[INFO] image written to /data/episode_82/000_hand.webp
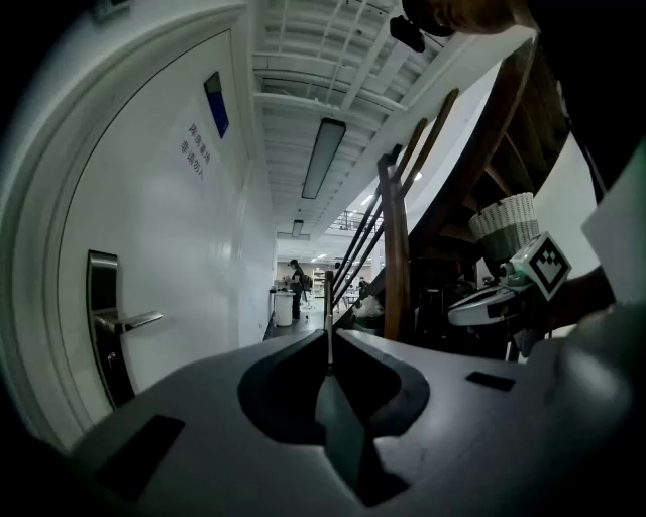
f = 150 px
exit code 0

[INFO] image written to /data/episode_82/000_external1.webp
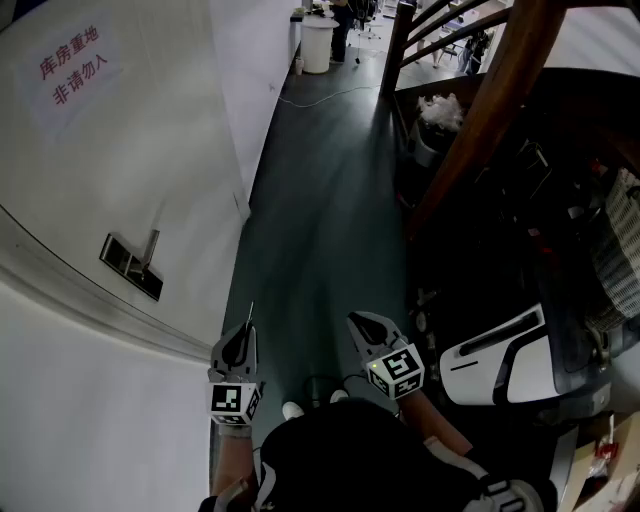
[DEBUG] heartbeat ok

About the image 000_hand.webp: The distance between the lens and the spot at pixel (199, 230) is 0.53 m.
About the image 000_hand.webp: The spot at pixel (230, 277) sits 0.91 m from the camera.
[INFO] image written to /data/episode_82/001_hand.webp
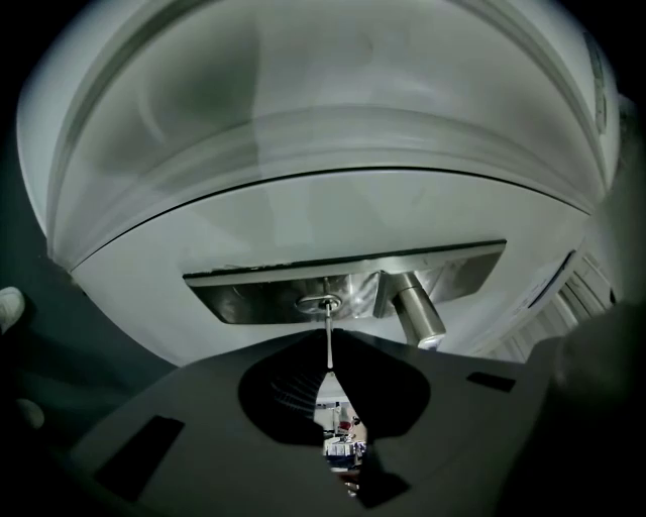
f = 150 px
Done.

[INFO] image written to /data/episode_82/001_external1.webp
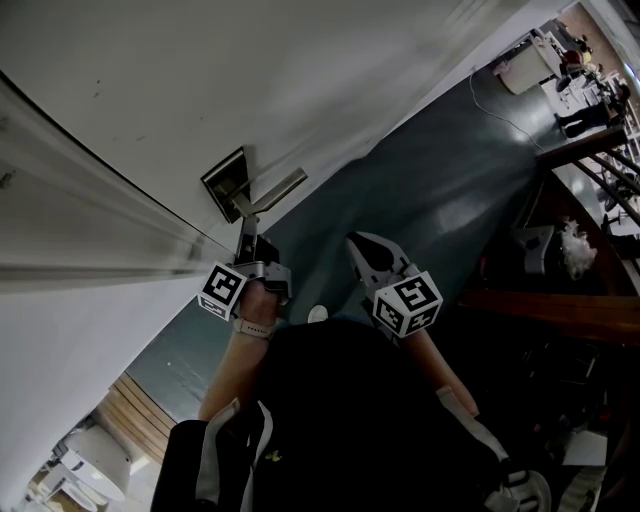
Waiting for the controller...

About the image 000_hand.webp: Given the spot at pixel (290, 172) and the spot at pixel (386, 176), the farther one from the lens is the spot at pixel (290, 172).
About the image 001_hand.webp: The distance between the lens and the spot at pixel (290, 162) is 0.07 m.
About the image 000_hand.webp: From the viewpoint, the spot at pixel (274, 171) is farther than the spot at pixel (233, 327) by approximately 1.07 m.
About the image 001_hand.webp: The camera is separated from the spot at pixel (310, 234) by 0.10 m.
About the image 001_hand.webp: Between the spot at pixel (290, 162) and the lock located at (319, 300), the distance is 0.10 m.
